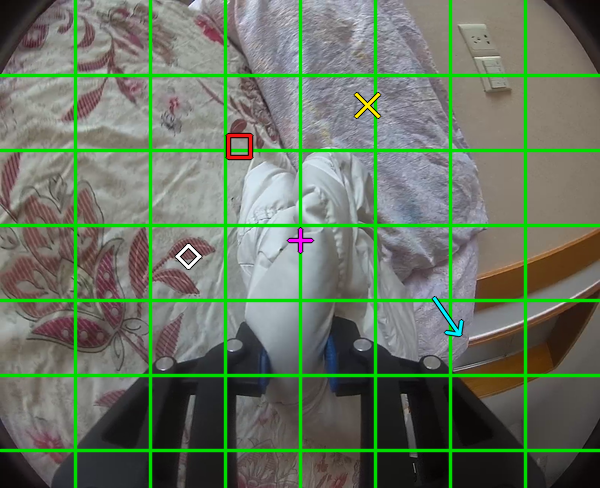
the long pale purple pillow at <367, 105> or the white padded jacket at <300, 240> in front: The white padded jacket.
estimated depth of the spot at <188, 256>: 13.1 cm.
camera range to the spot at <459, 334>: 52.2 cm.
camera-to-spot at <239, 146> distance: 20.2 cm.
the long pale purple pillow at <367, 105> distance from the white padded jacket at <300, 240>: 28.4 cm.
